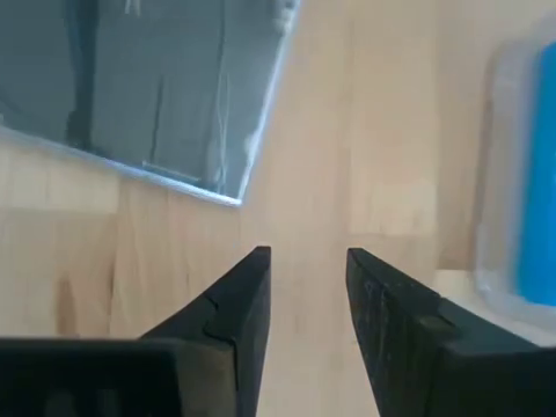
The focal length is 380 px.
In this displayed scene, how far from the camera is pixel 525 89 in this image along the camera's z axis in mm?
203

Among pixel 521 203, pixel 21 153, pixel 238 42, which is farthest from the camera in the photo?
pixel 521 203

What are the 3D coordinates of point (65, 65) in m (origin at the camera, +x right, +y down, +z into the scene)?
(-0.078, -0.053, 0.136)

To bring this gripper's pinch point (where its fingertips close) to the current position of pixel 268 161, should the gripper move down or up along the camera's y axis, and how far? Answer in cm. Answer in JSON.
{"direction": "up", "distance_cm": 3.8}

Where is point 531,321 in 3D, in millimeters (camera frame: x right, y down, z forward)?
(130, 58, 194)

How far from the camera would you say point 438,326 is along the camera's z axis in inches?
2.50

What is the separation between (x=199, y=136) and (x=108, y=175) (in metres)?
0.038

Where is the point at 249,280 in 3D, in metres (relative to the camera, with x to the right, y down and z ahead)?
(-0.006, 0.016, 0.083)

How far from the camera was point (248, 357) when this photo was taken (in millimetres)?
78

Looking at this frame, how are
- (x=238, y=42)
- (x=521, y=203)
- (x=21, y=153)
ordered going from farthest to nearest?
(x=521, y=203) → (x=238, y=42) → (x=21, y=153)

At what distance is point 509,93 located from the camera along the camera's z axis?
20.0cm

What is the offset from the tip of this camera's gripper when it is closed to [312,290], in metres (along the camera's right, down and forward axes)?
(0.006, 0.016, 0.050)

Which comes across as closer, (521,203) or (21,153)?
(21,153)

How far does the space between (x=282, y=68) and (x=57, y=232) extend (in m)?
0.110

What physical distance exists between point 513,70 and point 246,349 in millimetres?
211

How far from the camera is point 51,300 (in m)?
0.130

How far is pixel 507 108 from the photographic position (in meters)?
0.199

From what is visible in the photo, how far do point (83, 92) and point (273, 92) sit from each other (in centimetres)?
7.4

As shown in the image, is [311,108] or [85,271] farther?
[311,108]

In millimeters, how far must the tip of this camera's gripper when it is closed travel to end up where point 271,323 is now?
54

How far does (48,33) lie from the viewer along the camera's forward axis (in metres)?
0.135

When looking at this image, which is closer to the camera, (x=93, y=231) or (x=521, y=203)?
(x=93, y=231)

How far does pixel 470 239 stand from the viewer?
0.186 metres

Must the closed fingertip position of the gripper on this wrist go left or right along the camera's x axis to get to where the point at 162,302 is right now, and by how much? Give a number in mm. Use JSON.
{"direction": "left", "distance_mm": 52}

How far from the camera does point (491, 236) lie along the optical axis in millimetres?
190

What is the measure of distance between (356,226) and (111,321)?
10.6cm
